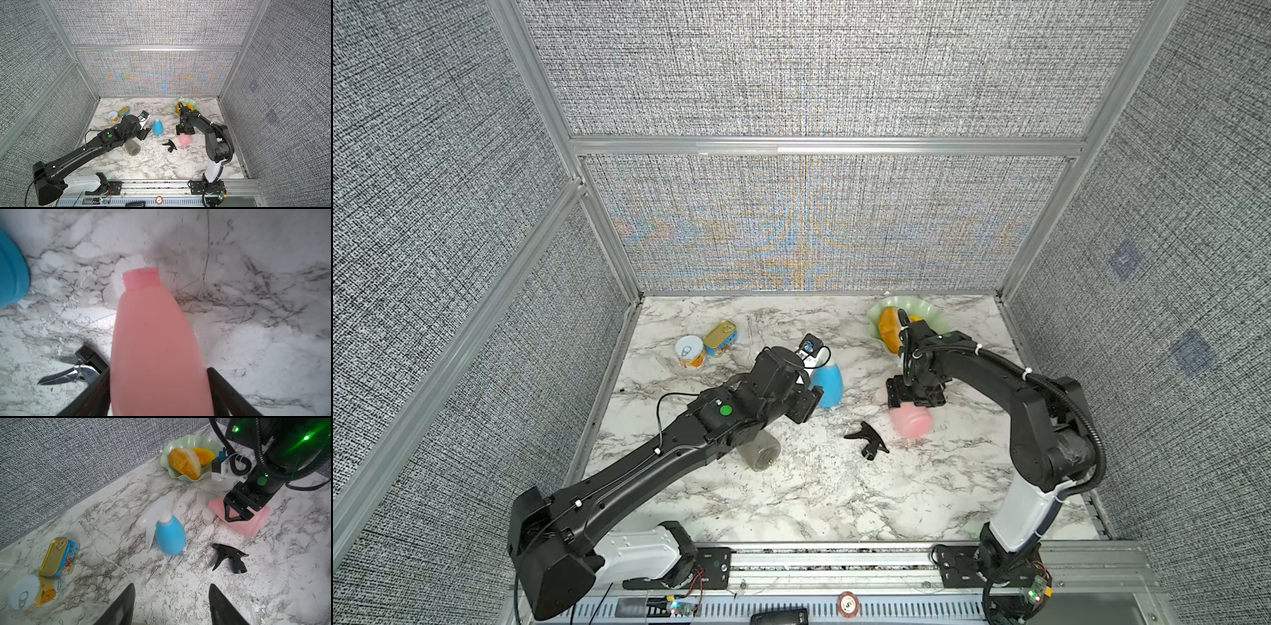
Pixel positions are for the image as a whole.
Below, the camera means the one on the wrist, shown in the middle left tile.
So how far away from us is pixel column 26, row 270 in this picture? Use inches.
4.6 inches
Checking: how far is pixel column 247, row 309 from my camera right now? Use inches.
4.5 inches
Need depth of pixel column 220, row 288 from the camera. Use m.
0.109 metres
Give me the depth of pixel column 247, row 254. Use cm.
9.8 centimetres
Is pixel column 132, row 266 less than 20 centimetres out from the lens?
yes
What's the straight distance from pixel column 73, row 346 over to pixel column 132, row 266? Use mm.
127 millimetres
